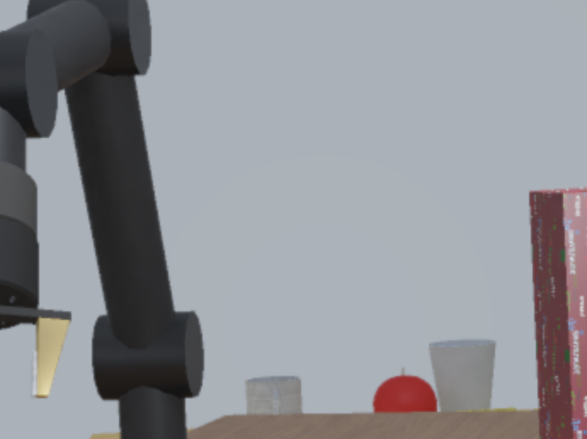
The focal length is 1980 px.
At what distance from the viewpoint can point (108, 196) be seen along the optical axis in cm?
147.2

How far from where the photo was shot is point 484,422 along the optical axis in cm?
215.0

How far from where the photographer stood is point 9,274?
115.7cm

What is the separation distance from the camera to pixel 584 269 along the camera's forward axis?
106.0 centimetres
